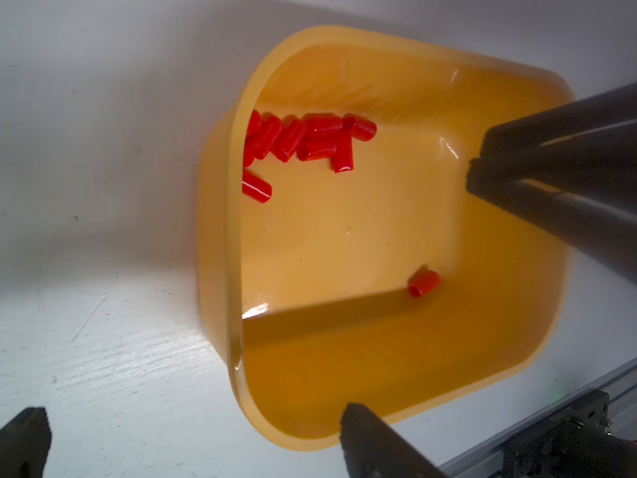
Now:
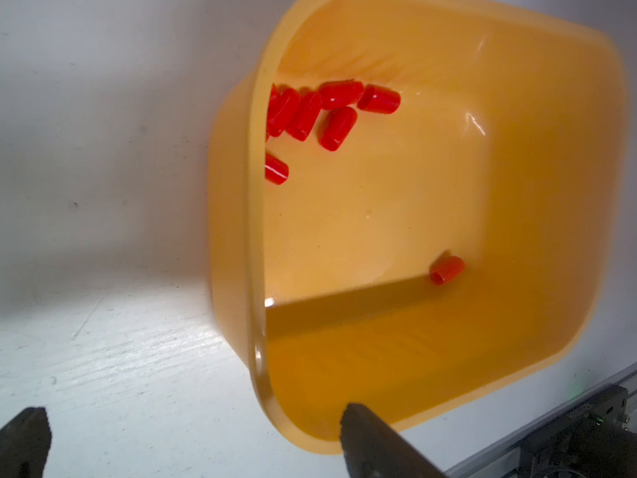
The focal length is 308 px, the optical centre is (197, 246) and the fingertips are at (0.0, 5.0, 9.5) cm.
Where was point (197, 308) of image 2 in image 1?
[187, 313]
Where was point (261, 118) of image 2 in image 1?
[240, 143]
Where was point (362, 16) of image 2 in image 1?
[332, 61]
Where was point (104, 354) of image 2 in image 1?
[101, 355]
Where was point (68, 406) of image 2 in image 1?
[67, 403]
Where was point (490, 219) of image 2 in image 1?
[463, 236]
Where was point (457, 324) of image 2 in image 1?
[432, 333]
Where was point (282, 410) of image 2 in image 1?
[259, 405]
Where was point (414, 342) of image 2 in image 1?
[390, 350]
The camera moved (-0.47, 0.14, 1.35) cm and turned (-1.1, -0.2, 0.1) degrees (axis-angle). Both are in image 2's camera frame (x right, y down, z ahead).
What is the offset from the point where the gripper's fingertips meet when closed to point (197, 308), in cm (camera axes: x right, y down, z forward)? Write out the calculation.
Same point in image 1: (187, 313)
Lens distortion: small
With the camera's turn undone = (187, 313) rotated by (1.1, 0.2, -0.1) degrees = (188, 307)
Parallax in x = 188 - 197 = -9 px, too small to triangulate
Estimated depth ≈ 16.5 cm
Right of the camera ≈ 0.0 cm
Down from the camera ≈ 3.1 cm
Offset = (right, down, depth) - fingertips = (0.0, 3.1, 16.5) - (0.0, 5.0, 9.5) = (0.0, -1.9, 7.0) cm
Would the fingertips close on that exact spot? no
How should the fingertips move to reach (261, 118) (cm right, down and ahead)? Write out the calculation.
Same point in image 1: (240, 143)
Lens distortion: small
With the camera's turn undone = (240, 143) rotated by (1.1, 0.2, -0.1) degrees = (241, 136)
Parallax in x = 241 - 261 = -20 px
Pixels from centre = 241 - 197 = 44 px
Depth = (focal length * move right - pixels from centre * move ahead) / parallax = (308 * (-0.47) - 44 * 1.35) / (-20) = (-144.76 - 59.4) / (-20) = -204.16 / (-20) = 10.2 cm
Right of the camera ≈ 2.1 cm
Down from the camera ≈ -4.0 cm
Offset = (right, down, depth) - fingertips = (2.1, -4.0, 10.2) - (0.0, 5.0, 9.5) = (2.1, -9.0, 0.7) cm
Would the fingertips close on that exact spot? no
